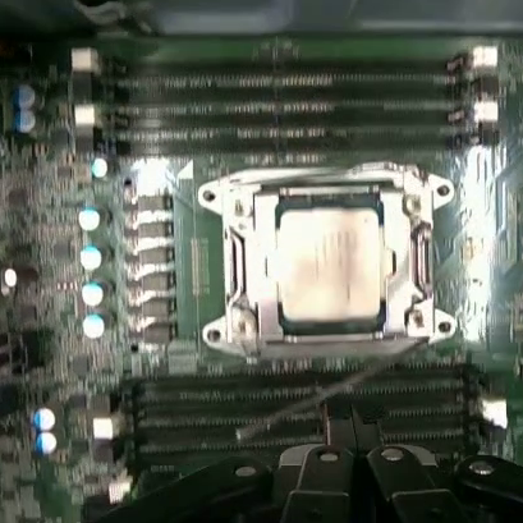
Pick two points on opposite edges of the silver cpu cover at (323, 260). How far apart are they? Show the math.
Actual size ≈ 8.2 cm
Edge pixels: (226, 263), (432, 257)
Apparent size = √((432 - 226)² + (263 - 257)²) = 206 px
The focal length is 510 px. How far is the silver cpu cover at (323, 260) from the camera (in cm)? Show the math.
Depth = focal length × actual size / apparent size = 510 × 8.2 / 206 = 20.3 cm
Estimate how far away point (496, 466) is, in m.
0.108
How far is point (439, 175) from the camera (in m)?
0.207
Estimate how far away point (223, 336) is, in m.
0.203
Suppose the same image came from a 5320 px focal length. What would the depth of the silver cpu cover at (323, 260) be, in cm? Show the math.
Depth = focal length × actual size / apparent size = 5320 × 8.2 / 206 = 211.8 cm
